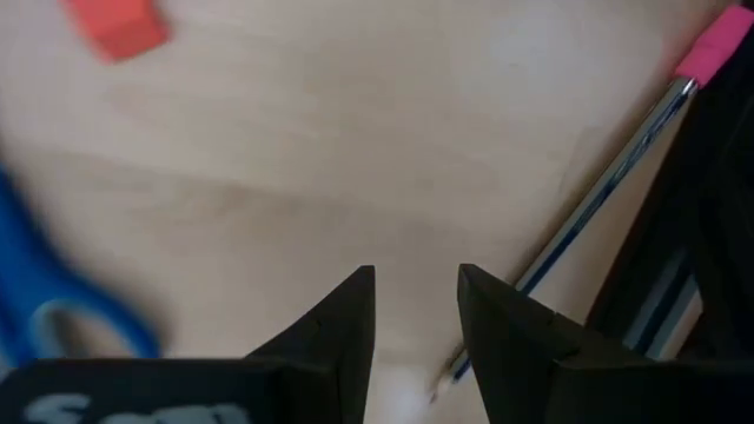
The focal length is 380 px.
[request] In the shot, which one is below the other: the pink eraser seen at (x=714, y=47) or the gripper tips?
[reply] the gripper tips
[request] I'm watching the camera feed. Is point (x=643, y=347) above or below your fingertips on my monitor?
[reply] below
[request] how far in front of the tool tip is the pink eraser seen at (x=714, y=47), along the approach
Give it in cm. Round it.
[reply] about 4 centimetres
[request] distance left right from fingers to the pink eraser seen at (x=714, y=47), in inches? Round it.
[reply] 4 inches to the right
